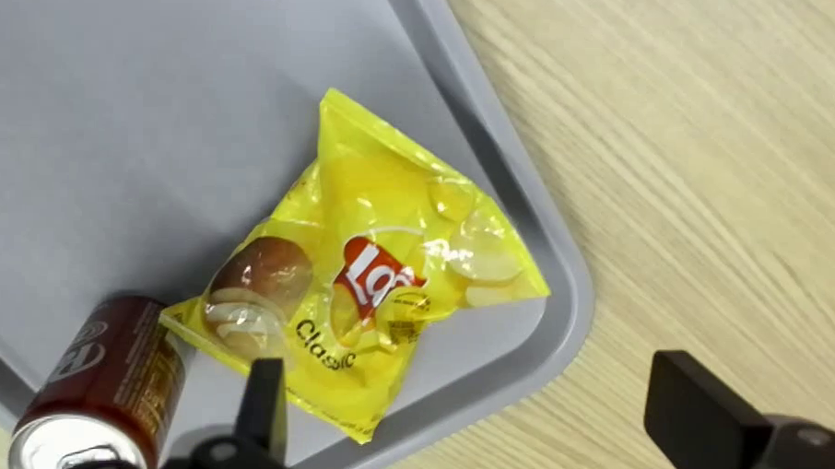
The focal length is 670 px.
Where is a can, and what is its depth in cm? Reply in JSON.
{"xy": [99, 412], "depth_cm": 25.6}
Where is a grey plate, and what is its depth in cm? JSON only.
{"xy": [29, 140], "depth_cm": 30.7}
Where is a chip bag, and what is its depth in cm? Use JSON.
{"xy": [385, 246], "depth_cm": 27.1}
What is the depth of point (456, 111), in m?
0.301
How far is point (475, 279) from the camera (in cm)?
29.4
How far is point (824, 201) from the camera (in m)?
0.329
